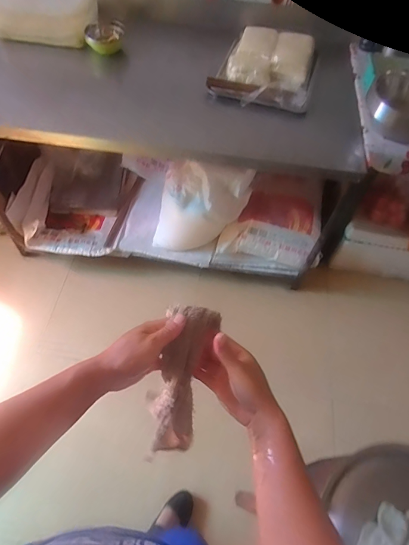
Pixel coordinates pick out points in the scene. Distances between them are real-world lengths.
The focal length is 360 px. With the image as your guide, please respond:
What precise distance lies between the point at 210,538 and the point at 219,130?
1.33 m

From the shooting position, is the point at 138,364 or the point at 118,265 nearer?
the point at 138,364

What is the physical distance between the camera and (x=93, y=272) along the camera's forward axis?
1639 millimetres

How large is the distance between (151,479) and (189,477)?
0.419ft

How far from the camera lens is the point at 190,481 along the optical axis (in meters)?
1.22

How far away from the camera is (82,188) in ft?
5.68

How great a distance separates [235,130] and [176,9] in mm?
571

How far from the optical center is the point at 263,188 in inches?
60.49

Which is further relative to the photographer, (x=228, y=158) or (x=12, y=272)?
(x=12, y=272)

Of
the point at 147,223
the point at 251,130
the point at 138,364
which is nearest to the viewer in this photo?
the point at 138,364

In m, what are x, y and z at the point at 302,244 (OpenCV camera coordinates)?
(0.398, -0.113, 1.453)

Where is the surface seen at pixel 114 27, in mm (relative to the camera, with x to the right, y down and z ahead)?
(-300, -821, 1197)

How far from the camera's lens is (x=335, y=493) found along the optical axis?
610mm

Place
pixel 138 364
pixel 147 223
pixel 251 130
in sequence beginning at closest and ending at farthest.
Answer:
pixel 138 364 → pixel 251 130 → pixel 147 223

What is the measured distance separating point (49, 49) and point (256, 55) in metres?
0.71

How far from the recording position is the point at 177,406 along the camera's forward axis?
0.54 meters

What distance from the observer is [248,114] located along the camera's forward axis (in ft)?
3.75

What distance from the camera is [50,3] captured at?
1.36m

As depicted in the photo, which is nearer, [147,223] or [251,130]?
[251,130]

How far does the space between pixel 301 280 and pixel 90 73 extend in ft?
3.85

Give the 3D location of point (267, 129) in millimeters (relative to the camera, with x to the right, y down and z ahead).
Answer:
(208, -471, 1174)

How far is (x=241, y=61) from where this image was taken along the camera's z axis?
1180 mm

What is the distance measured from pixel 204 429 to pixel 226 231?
747mm
